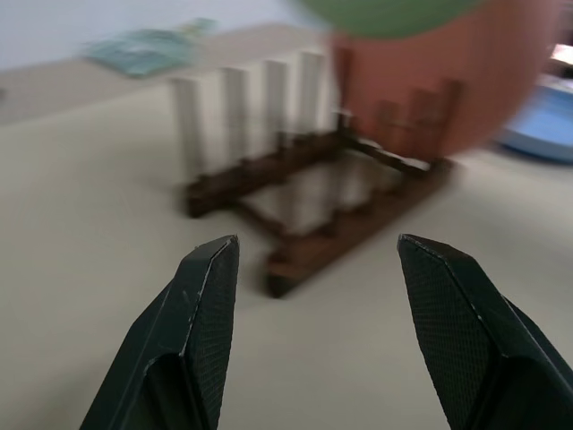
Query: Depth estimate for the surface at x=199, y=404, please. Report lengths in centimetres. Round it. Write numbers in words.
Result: Six centimetres
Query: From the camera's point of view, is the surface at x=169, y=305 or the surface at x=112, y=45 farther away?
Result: The surface at x=112, y=45
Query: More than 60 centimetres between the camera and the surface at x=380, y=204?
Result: No
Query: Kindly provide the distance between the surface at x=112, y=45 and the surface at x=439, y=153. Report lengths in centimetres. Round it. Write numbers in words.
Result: Fifty-four centimetres
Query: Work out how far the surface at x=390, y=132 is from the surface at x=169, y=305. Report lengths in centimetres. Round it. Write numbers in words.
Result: Twenty-eight centimetres
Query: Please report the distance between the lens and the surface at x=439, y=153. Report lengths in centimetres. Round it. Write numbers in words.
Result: Twenty-eight centimetres
